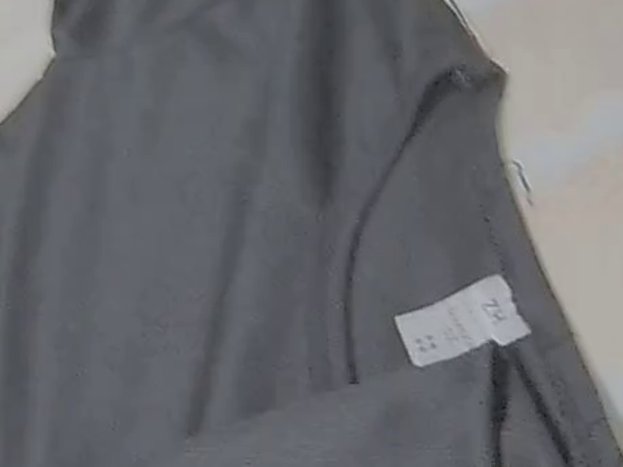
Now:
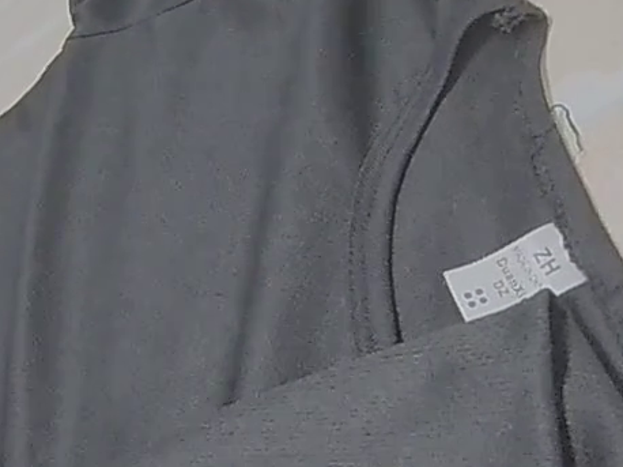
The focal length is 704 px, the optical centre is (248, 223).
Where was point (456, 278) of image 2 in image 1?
[407, 324]
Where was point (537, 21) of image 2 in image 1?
[497, 78]
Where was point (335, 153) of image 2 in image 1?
[300, 197]
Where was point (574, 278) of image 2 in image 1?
[518, 329]
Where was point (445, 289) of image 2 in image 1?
[397, 334]
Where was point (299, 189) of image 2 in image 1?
[266, 231]
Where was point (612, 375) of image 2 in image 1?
[547, 423]
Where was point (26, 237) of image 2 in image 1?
[1, 260]
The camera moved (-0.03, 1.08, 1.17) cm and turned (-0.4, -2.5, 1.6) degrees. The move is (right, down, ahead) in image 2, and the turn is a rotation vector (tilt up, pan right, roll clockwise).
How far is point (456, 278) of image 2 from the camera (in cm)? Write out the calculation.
In image 1: (407, 324)
Lens distortion: small
Without the rotation = (407, 324) rotated by (0.4, 2.5, -1.6) degrees = (442, 315)
Disparity in y = 315 − 278 = 37 px
Pixels from centre = 315 − 223 = 92 px
Depth = (focal length × move down − pixels from centre × move ahead) ÷ disparity = (704 × 1.08 − 92 × 1.17) ÷ 37 = (760.32 − 107.64) ÷ 37 = 652.68 ÷ 37 = 17.6 cm
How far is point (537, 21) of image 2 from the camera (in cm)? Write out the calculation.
In image 1: (497, 78)
Lens distortion: too large to triangulate
Depth by eye ≈ 20.1 cm
